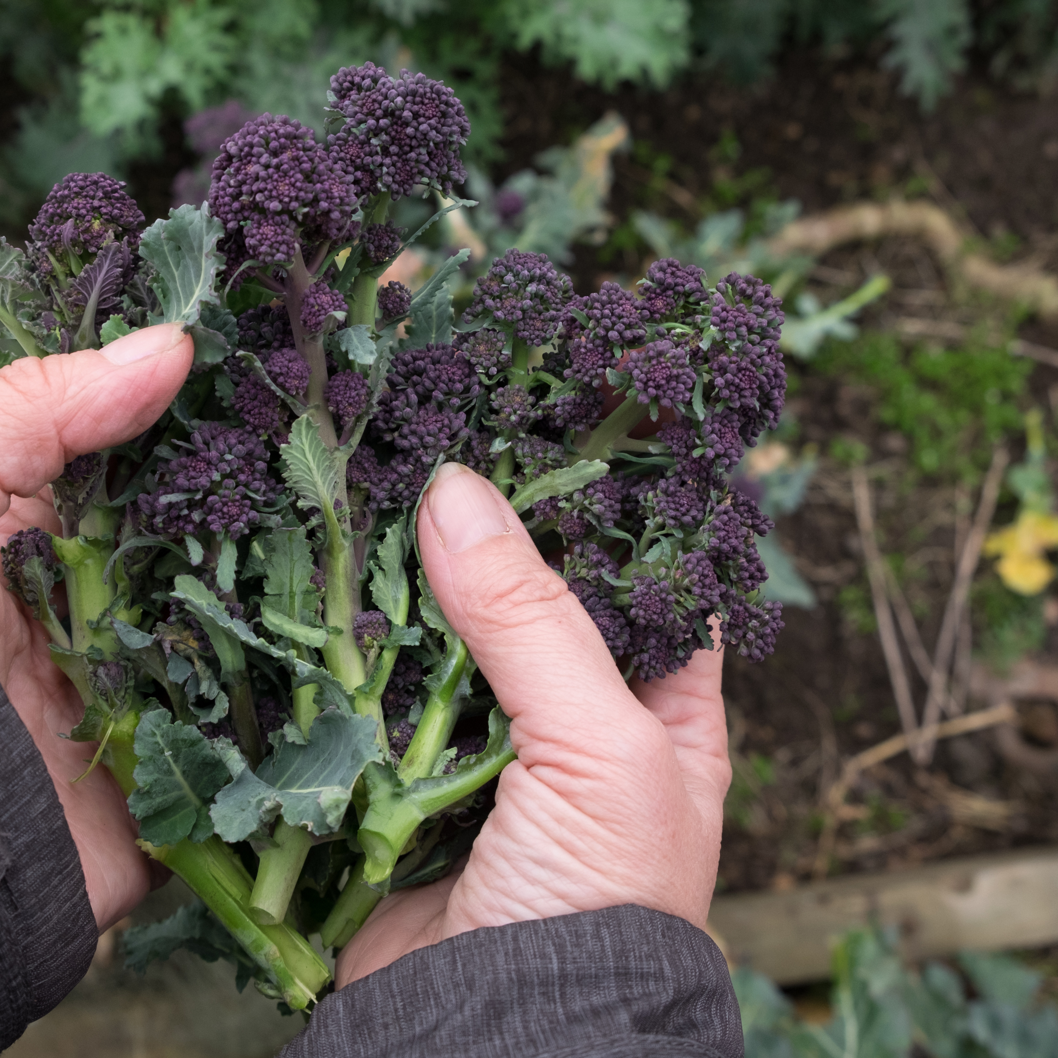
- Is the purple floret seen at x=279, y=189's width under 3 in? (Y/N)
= Y
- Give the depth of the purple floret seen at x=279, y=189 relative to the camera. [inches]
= 11.2
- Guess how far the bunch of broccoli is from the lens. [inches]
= 12.0
